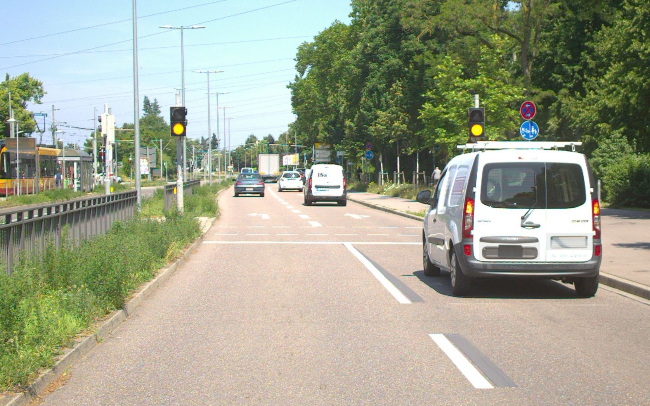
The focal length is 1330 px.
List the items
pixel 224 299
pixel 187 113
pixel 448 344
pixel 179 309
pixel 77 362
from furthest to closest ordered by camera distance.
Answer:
pixel 187 113 → pixel 224 299 → pixel 179 309 → pixel 448 344 → pixel 77 362

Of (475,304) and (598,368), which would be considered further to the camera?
(475,304)

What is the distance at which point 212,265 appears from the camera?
21.1 m

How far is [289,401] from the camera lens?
874 cm

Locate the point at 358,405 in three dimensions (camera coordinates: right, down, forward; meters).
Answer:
(0.22, 1.30, 8.57)

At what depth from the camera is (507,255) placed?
15413mm

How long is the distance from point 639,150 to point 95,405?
153 feet

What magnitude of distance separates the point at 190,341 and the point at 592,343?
11.7 ft

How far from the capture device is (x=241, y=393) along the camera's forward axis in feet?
29.8

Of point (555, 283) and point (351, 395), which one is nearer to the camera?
point (351, 395)

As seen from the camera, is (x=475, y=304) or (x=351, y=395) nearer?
(x=351, y=395)

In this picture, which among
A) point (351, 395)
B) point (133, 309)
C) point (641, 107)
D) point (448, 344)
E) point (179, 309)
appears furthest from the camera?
point (641, 107)

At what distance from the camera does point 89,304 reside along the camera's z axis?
38.0 ft

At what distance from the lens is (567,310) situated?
14.7 m

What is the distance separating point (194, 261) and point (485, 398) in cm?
1307

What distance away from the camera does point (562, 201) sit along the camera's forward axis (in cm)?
1534

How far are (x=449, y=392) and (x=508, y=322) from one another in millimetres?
4440

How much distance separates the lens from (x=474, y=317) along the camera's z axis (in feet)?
45.4

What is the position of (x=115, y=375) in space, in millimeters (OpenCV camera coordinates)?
(-1545, 1267, 9828)

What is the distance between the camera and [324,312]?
14194mm

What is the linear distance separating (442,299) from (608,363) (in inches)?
209

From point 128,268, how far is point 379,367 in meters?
3.89

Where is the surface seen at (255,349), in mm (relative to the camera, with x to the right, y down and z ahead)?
(-588, 1236, 11302)
